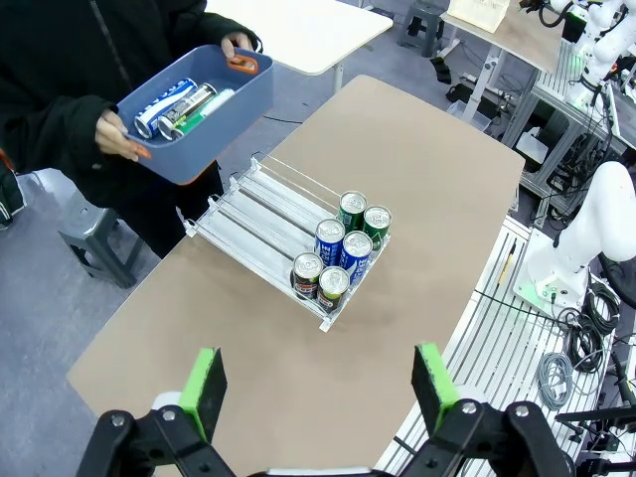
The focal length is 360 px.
Going by the photo, to move the slim blue aluminium can seen at (146, 119) to where the blue beverage can seen at (330, 231) is, would you go right or left? Answer: right
The dark can seen at (334, 278) stays where it is. Does the slim blue aluminium can seen at (146, 119) need to be moved left or right to reach it? Answer: right
Which way, left or right, should the black-grey can seen at (308, 263) be dragged across the image to reach the slim blue aluminium can seen at (146, 119)? Answer: left
Is the black-grey can seen at (308, 263) less than 9 cm wide? Answer yes or no. Answer: yes
Would a finger opening of 2.1 cm be wide enough for the dark can seen at (334, 278)? Answer yes or no. Answer: no
To drag the blue beverage can seen at (330, 231) across to the slim blue aluminium can seen at (146, 119), does it go up or down in the image? Answer: up
